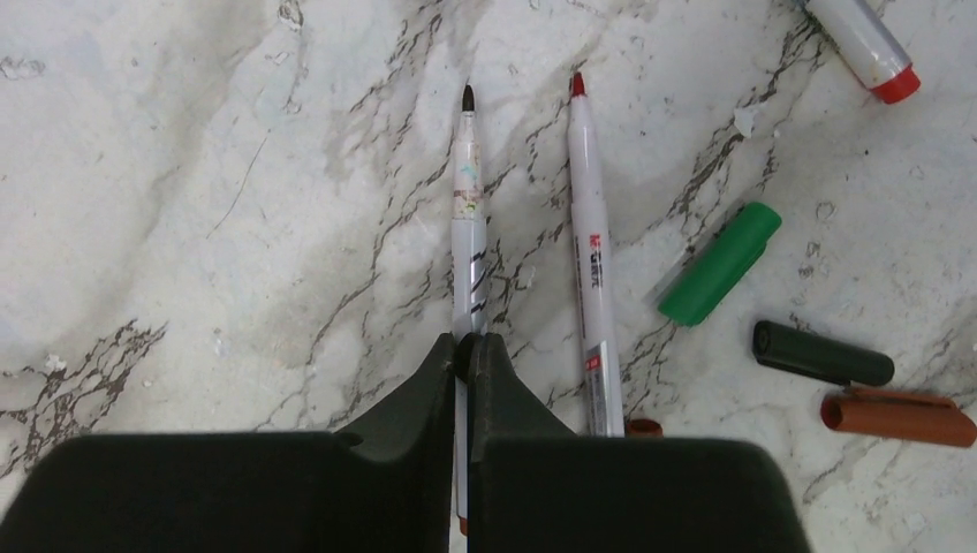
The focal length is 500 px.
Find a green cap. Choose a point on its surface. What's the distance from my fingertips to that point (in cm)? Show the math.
Where the fingertips would meet: at (468, 345), depth ≈ 14.9 cm
Green cap: at (703, 285), depth ≈ 14.4 cm
Forward = object depth − fingertip depth = 14.4 − 14.9 = -0.5 cm
Right of the fingertips ≈ 6.8 cm
Down from the fingertips ≈ -1.8 cm
Distance = √(forward² + right² + down²) = √((-0.5)² + 6.8² + (-1.8)²) = 7.1 cm
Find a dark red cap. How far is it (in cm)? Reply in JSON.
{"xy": [896, 89], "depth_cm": 13.6}
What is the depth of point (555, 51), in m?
0.14
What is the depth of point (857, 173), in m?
0.15
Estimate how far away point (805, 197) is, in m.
0.15
